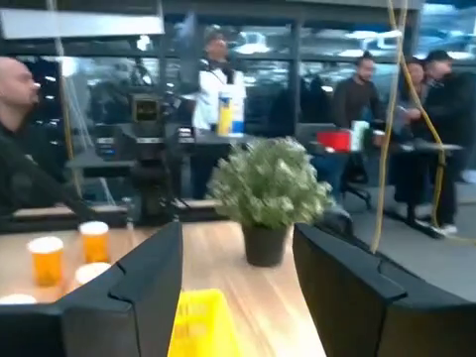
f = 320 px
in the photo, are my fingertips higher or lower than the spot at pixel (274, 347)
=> higher
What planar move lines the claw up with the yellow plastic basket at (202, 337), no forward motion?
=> left: 0.022 m, then down: 0.254 m
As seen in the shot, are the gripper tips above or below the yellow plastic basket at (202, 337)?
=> above
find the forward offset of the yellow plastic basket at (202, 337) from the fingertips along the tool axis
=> 0.195 m
